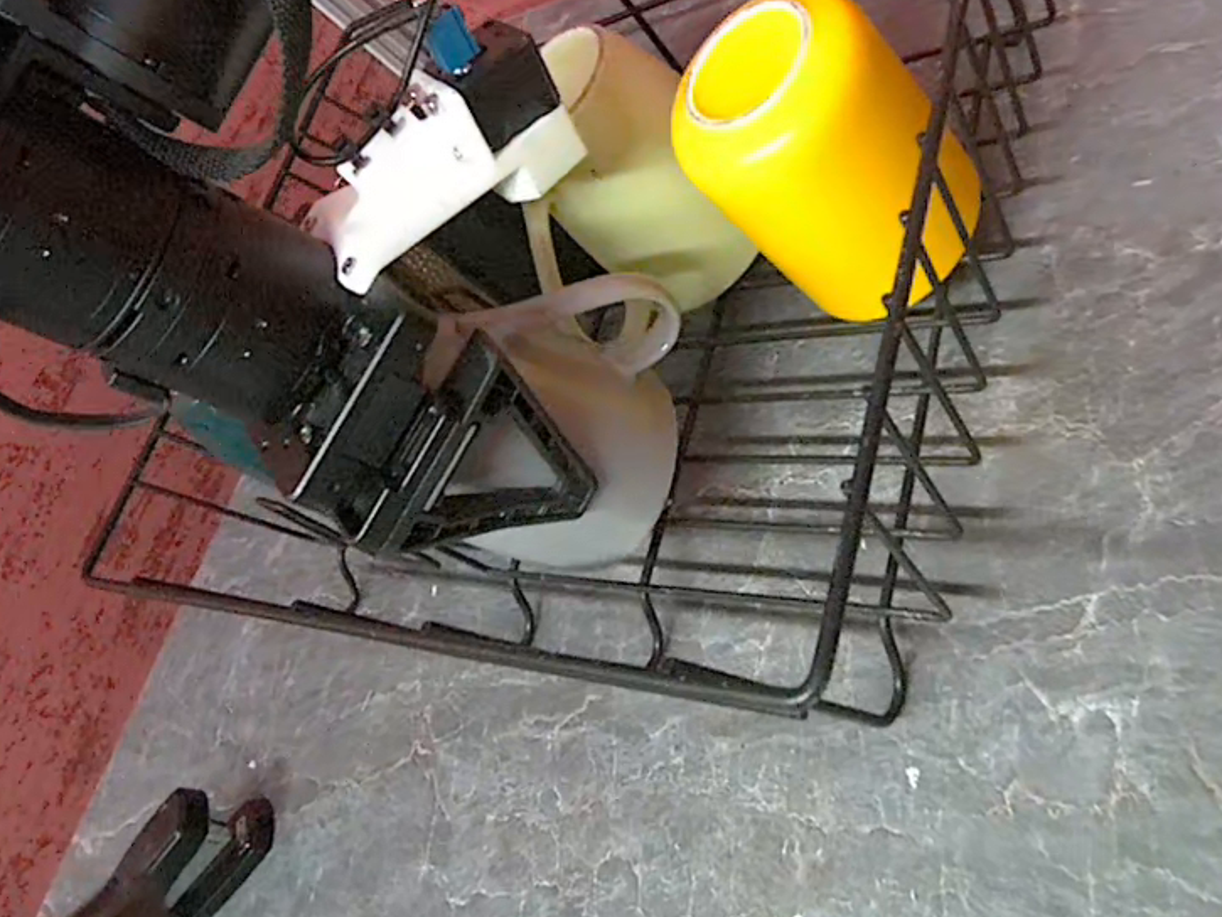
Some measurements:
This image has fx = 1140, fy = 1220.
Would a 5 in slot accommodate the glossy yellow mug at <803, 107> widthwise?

Yep

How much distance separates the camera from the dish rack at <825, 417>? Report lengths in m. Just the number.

0.461

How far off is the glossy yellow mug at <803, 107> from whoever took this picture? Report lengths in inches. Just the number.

14.4

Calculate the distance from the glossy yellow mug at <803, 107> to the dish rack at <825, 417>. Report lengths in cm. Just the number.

14.0

